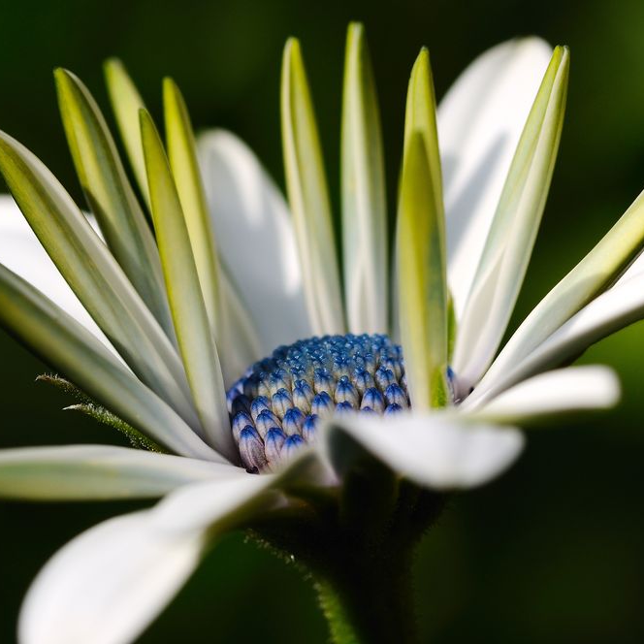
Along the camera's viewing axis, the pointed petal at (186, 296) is 112 millimetres out.
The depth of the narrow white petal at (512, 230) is 117 millimetres.
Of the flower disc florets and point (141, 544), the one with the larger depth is the flower disc florets.
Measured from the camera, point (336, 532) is 106 millimetres away.
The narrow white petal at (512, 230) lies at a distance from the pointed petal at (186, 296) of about 22 millimetres.
